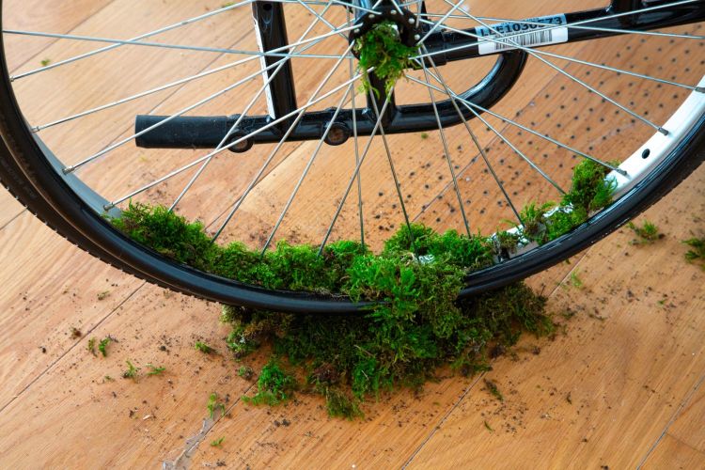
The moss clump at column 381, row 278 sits 97 cm from the camera.
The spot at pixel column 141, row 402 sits 99 cm from the camera.
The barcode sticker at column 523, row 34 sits 93 cm from the camera.
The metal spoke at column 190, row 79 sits 89 cm from the camera.
